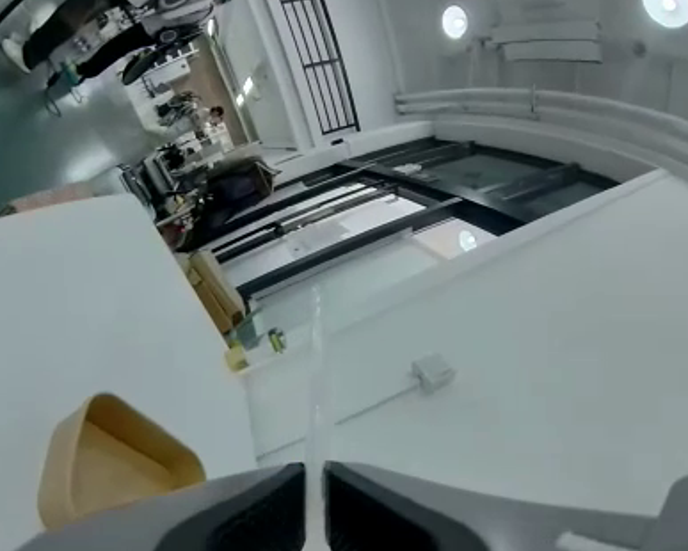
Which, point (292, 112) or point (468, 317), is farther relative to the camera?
point (292, 112)

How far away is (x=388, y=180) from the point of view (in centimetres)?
298.2

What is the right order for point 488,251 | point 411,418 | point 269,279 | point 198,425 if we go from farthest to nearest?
1. point 269,279
2. point 488,251
3. point 411,418
4. point 198,425

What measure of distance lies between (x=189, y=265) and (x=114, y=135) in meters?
3.548

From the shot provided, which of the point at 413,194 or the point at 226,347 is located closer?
the point at 226,347

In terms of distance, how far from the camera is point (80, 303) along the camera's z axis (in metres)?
0.226

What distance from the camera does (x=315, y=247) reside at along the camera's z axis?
213.7 cm

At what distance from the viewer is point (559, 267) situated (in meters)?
0.919

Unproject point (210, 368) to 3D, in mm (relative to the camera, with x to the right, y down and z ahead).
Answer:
(-301, 202, 531)

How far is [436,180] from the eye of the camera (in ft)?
8.318

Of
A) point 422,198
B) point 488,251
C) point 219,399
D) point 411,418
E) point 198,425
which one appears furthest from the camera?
point 422,198

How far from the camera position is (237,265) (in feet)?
7.383

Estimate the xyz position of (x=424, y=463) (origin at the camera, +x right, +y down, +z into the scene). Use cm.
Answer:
(18.5, 39.6, 48.1)

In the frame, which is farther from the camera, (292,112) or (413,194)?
(292,112)

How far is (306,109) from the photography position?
474.8 centimetres

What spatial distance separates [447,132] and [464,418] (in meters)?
5.009

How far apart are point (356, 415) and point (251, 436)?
270 mm

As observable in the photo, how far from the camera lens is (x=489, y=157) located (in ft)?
12.619

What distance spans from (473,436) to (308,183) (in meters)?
4.109

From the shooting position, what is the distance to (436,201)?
2.327m

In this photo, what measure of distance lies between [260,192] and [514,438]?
10.971 feet

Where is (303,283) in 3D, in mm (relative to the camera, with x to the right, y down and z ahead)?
(-272, 49, 1788)

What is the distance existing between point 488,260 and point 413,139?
4535mm
